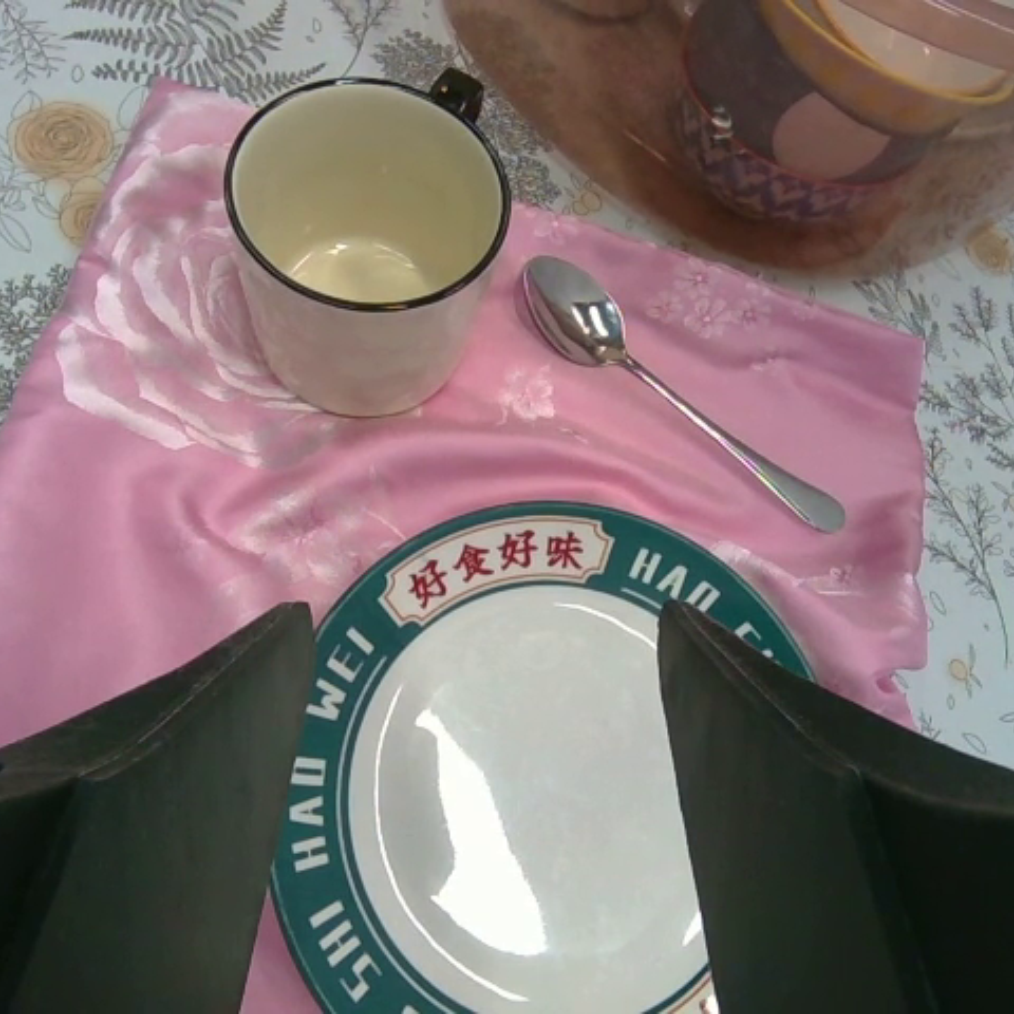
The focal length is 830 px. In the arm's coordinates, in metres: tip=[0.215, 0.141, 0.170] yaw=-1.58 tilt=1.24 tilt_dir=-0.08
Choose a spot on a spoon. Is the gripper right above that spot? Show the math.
Spoon: pixel (571, 307)
Where the gripper would land: (401, 721)
Gap right in the picture ≈ 0.062 m
Gap up in the picture ≈ 0.166 m
Picture right, in the arm's axes = (cos(yaw), sin(yaw)) = (cos(-1.58), sin(-1.58)) = (-0.009, -1.000)
Picture up, in the arm's axes = (-sin(yaw), cos(yaw)) = (1.000, -0.009)
Move = gap right × picture right + gap up × picture up = 0.062 × (-0.009, -1.000) + 0.166 × (1.000, -0.009) = (0.165, -0.063) m
New position = tip + move = (0.215, 0.141) + (0.165, -0.063) = (0.380, 0.078) m
Length of the move = √(0.165² + (-0.063)²) = 0.177 m
Lined up (within 0.02 m)? 0.177 ≥ 0.02, so no
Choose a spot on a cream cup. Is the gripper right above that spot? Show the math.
Cream cup: pixel (366, 184)
Where the gripper would land: (401, 721)
Gap right in the picture ≈ -0.025 m
Gap up in the picture ≈ 0.188 m
Picture right, in the arm's axes = (cos(yaw), sin(yaw)) = (cos(-1.58), sin(-1.58)) = (-0.009, -1.000)
Picture up, in the arm's axes = (-sin(yaw), cos(yaw)) = (1.000, -0.009)
Move = gap right × picture right + gap up × picture up = -0.025 × (-0.009, -1.000) + 0.188 × (1.000, -0.009) = (0.188, 0.023) m
New position = tip + move = (0.215, 0.141) + (0.188, 0.023) = (0.403, 0.164) m
Length of the move = √(0.188² + 0.023²) = 0.189 m
Lined up (within 0.02 m)? 0.189 ≥ 0.02, so no
